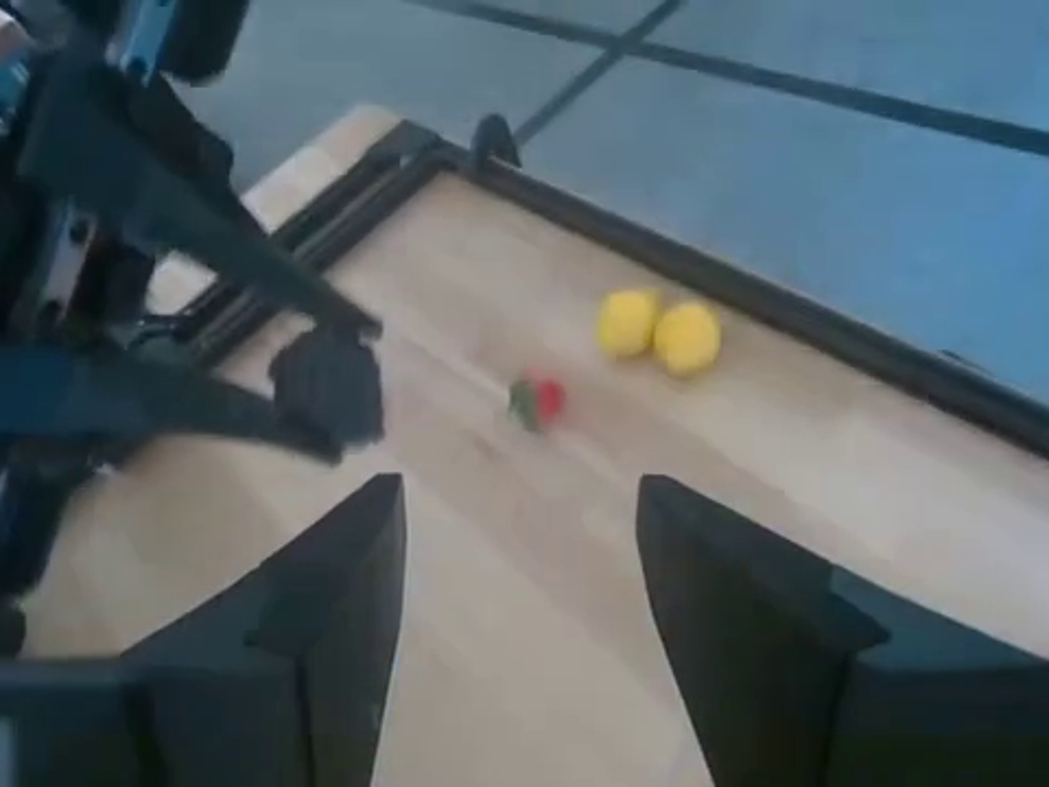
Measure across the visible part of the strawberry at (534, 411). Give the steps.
Physical size: about 3.8 cm
Opposite edges: (533, 431), (538, 379)
Apparent size = sqrt((538 - 533)^2 + (431 - 379)^2) = 52 px
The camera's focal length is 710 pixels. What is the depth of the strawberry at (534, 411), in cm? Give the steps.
Distance from the camera = focal length * physical size / apparent size = 710 * 3.8 / 52 = 51.9 cm
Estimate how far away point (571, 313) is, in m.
0.558
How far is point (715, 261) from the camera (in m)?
0.527
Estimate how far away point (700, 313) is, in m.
0.476
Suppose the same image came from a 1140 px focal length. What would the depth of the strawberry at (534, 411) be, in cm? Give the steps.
Distance from the camera = focal length * physical size / apparent size = 1140 * 3.8 / 52 = 83.3 cm
